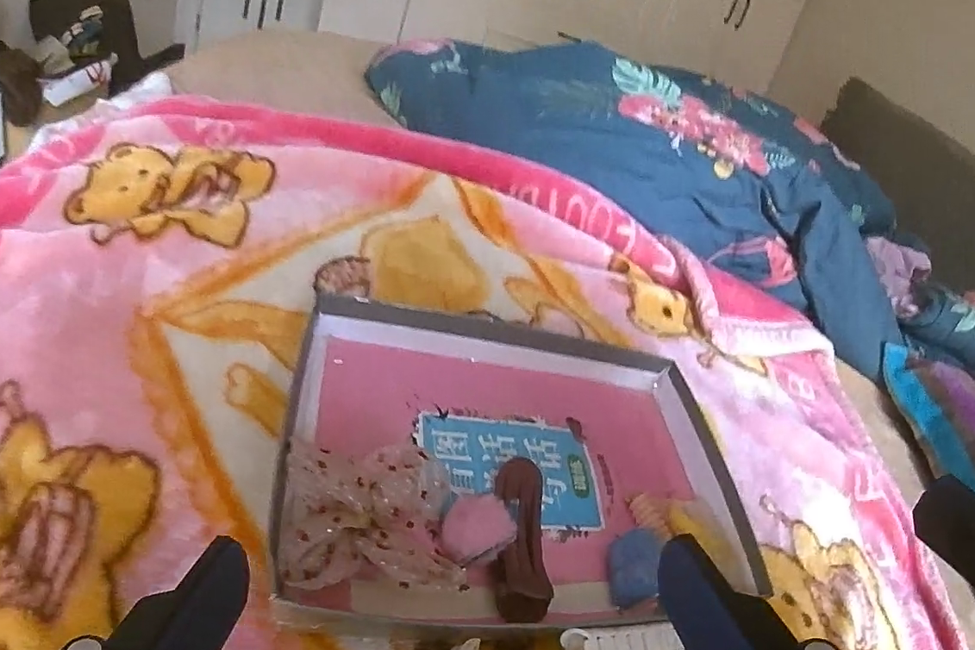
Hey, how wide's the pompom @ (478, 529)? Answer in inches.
Approx. 1.7 in
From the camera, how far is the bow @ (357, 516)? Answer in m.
Approx. 0.263 m
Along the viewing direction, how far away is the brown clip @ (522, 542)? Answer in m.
Approx. 0.305 m
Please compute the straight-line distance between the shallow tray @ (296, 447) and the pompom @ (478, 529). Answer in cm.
Approx. 10.4 cm
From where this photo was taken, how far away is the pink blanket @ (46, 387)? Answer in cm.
Approx. 27.8 cm
